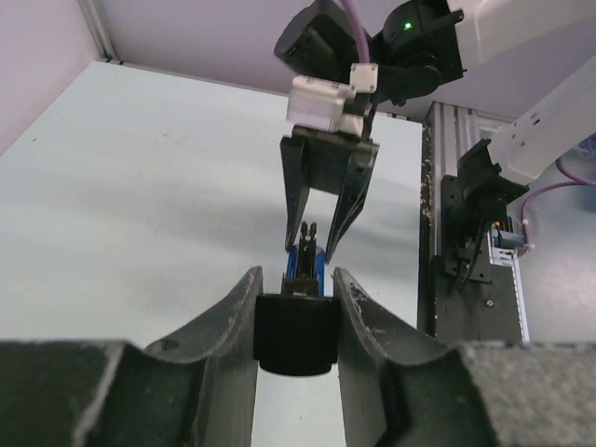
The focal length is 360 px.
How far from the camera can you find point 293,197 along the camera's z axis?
0.361 meters

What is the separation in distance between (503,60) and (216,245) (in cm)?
61.6

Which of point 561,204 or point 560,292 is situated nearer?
point 560,292

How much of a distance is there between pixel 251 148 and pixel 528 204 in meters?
0.497

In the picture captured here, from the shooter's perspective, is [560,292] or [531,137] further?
[560,292]

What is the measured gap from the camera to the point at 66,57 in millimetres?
704

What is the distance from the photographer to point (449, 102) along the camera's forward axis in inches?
29.88

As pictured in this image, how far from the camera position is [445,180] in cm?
63.0

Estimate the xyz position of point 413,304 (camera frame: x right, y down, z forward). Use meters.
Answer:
(0.157, 0.111, 0.511)

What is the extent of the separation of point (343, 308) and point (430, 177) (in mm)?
598

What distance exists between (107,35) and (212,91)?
0.914ft

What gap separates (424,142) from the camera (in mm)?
716

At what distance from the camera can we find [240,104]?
28.45 inches

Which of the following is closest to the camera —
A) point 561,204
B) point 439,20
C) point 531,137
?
point 439,20

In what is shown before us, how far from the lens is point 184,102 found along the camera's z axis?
71.5 centimetres

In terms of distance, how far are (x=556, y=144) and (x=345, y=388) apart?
48.3cm

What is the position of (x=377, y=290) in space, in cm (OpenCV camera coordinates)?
(10.9, 9.1, 52.1)

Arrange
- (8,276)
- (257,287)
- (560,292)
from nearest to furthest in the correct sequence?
(257,287)
(8,276)
(560,292)

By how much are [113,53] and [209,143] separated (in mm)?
384

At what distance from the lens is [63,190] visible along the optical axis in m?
0.573

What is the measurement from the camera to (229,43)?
73.8 centimetres

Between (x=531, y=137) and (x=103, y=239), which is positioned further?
(x=103, y=239)

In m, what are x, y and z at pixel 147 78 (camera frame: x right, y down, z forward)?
(-0.318, -0.306, 0.748)
